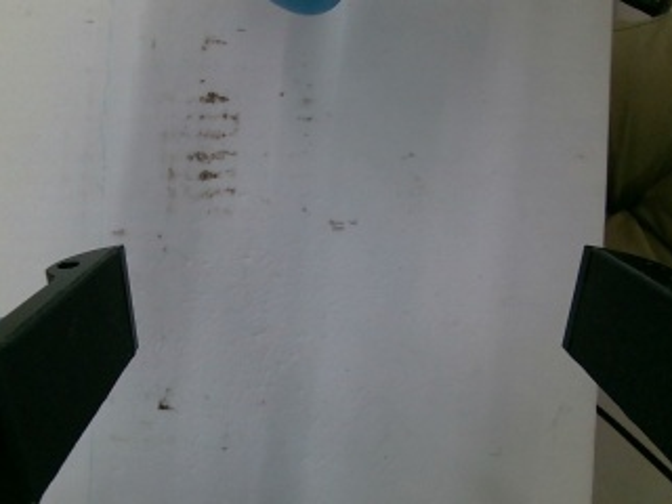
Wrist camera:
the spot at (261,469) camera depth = 26.3 cm
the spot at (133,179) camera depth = 25.8 cm
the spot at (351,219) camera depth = 27.0 cm
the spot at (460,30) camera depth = 27.9 cm
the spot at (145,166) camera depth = 25.9 cm
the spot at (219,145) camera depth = 26.3 cm
